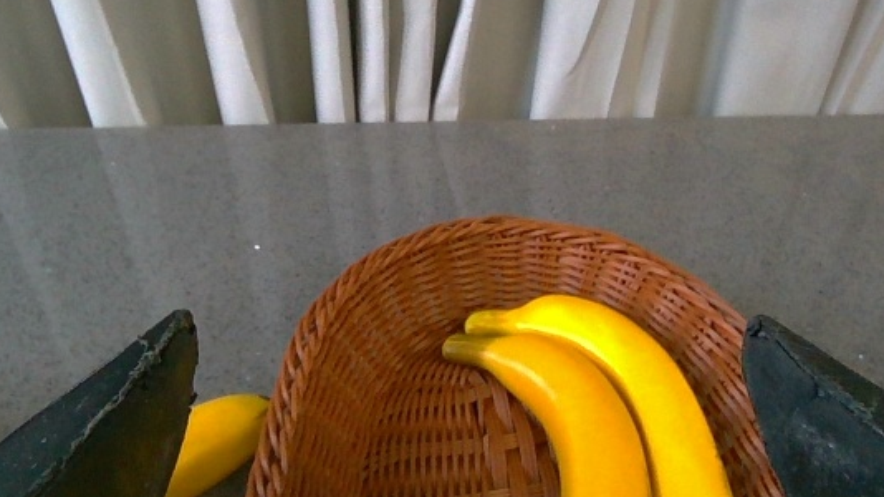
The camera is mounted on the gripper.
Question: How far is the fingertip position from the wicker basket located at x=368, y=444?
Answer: Around 26.9cm, I'd say.

